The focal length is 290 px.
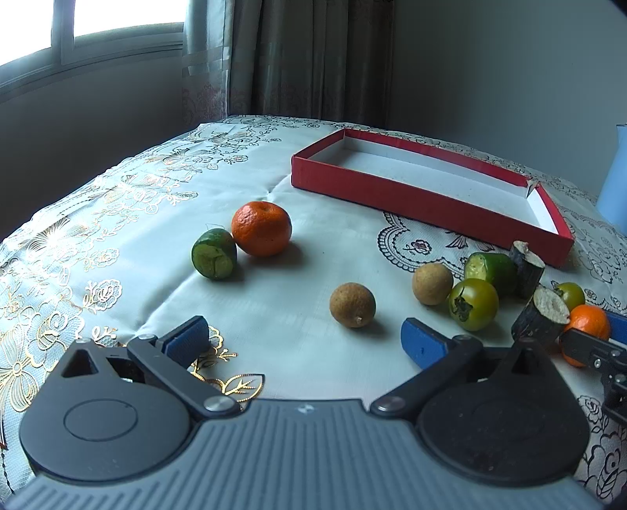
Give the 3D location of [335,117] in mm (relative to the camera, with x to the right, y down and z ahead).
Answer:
(106, -468, 968)

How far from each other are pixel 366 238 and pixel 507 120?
3.700ft

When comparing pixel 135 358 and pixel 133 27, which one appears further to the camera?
pixel 133 27

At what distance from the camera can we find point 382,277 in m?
0.21

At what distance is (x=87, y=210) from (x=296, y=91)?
0.73m

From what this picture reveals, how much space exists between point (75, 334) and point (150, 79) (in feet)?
2.60

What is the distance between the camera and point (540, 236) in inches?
8.40

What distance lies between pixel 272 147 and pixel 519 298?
15.41 inches

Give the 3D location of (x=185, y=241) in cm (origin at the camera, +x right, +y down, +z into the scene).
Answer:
(-9.8, -0.6, 22.7)

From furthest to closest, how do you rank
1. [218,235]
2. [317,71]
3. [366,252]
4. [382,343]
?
[317,71], [366,252], [218,235], [382,343]

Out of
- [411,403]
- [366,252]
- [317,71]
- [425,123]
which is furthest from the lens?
[425,123]

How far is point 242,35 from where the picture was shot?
58.9 centimetres

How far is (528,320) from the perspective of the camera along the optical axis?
0.14 metres

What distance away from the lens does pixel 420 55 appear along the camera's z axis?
3.290ft

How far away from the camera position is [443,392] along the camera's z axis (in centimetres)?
6.0

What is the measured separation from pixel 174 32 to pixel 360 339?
912 millimetres

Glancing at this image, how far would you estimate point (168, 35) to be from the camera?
1.982ft

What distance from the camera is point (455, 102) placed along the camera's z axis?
1.01 metres

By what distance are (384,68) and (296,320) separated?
4.331 feet

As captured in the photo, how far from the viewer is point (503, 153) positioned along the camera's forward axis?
0.97m

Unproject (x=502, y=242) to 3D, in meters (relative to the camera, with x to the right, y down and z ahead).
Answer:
(0.191, -0.007, 0.237)

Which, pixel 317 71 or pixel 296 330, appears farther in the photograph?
pixel 317 71
